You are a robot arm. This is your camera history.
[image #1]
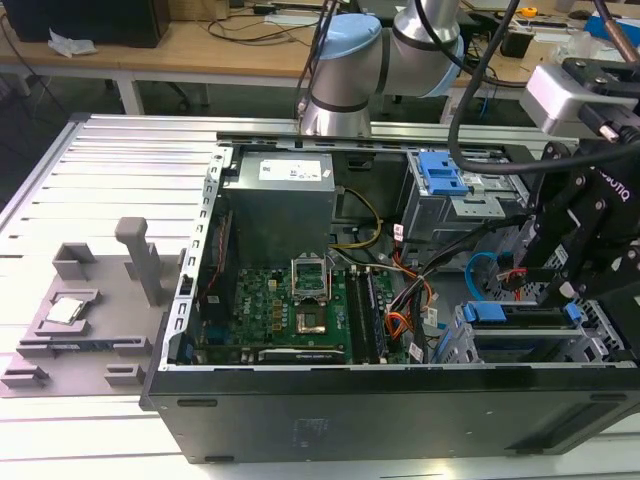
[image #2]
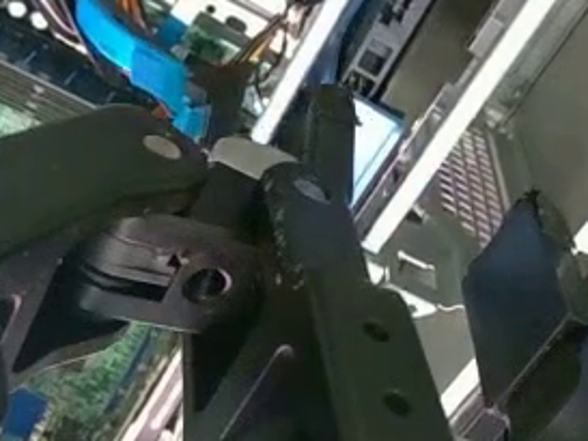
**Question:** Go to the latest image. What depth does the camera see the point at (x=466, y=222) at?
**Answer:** It's roughly 26.9 cm from the lens.

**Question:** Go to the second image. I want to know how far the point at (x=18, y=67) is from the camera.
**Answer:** I'd say 33.1 cm.

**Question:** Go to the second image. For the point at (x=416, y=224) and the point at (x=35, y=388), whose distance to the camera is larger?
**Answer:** The point at (x=35, y=388), it's more distant.

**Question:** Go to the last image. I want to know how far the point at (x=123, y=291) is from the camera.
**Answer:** Around 10.3 cm.

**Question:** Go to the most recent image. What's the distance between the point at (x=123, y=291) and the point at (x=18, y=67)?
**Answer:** approx 25.1 cm

